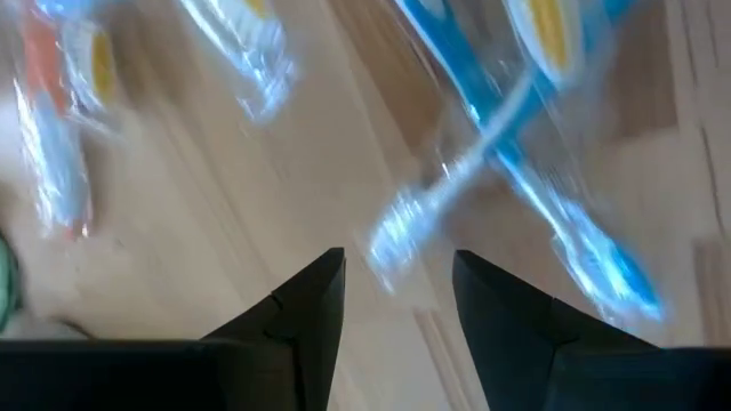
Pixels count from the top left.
1. In the picture from the camera on the wrist, what's the up/down difference between the blue toothbrush near 610,277 and the gripper's direction line, in cm? Roughly is fine. Return JSON. Use signs: + is down.
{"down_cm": 1}
2. Find the left/right offset of the blue toothbrush near 610,277 relative to the tips of the gripper. Answer in cm. Roughly is fine. Return JSON. Use signs: + is right.
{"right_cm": 7}
